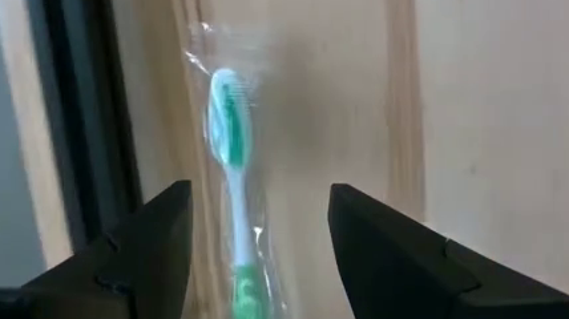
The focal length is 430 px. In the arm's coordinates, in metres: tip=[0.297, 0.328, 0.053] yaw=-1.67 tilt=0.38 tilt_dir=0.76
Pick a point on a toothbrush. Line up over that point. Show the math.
Toothbrush: at (230, 129)
Going straight down, the gripper lands at: (289, 181)
Offset right in the picture ≈ -0.017 m
Offset up in the picture ≈ 0.018 m
Picture right, in the arm's axes = (cos(yaw), sin(yaw)) = (cos(-1.67), sin(-1.67)) = (-0.099, -0.995)
Picture up, in the arm's axes = (-sin(yaw), cos(yaw)) = (0.995, -0.099)
Move = offset right × picture right + offset up × picture up = -0.017 × (-0.099, -0.995) + 0.018 × (0.995, -0.099) = (0.020, 0.015) m
Target = tip + move = (0.297, 0.328) + (0.020, 0.015) = (0.317, 0.343) m
Length of the move = √(0.020² + 0.015²) = 0.025 m
Lined up before moving (within 0.02 m)? 0.025 ≥ 0.02, so no
